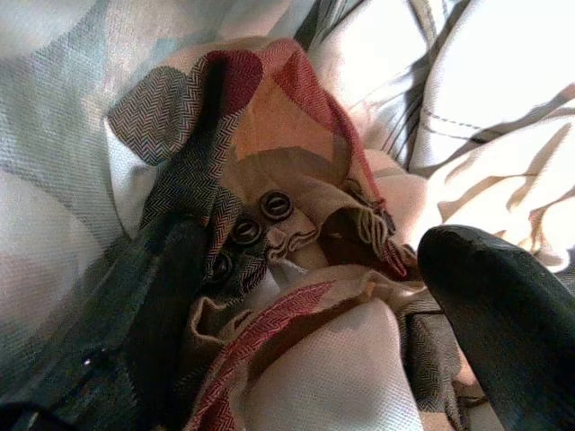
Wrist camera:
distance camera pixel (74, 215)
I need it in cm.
Somewhere near 8.9cm.

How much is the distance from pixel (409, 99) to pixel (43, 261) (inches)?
I get 5.9in.

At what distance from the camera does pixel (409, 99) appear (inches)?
I'd estimate 6.4in.

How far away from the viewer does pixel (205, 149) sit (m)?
Roughly 0.093m.

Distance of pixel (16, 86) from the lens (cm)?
It's about 7.5cm away.

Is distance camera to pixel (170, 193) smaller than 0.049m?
no

